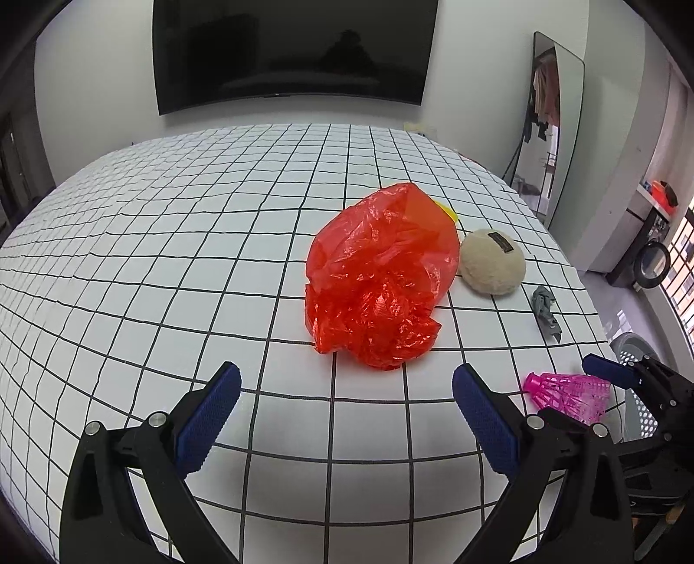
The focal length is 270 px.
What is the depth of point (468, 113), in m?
1.08
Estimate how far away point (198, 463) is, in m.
0.06
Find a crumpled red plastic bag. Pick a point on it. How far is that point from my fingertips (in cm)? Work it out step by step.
Where the fingertips would meet: pixel (346, 359), depth ~ 13.1 cm
Crumpled red plastic bag: pixel (377, 277), depth ~ 14.0 cm
Forward = object depth - fingertip depth = 14.0 - 13.1 = 0.9 cm
Right of the fingertips ~ 1.6 cm
Down from the fingertips ~ -4.1 cm
Total distance = sqrt(forward**2 + right**2 + down**2) = sqrt(0.9**2 + 1.6**2 + (-4.1)**2) = 4.5 cm
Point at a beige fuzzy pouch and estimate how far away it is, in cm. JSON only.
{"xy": [492, 262], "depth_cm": 19.6}
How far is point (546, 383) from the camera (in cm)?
15.1
